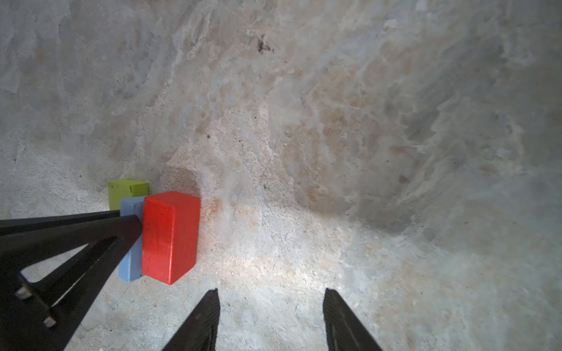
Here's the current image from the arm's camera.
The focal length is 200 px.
Of the blue block located at x=131, y=205 and the red block located at x=170, y=221, the object with the larger distance to the gripper's fingertips is the blue block.
The lime green block located at x=121, y=188 reaches the red block located at x=170, y=221 after moving, by the camera's directions, 6 centimetres right, 2 centimetres down and 3 centimetres back.
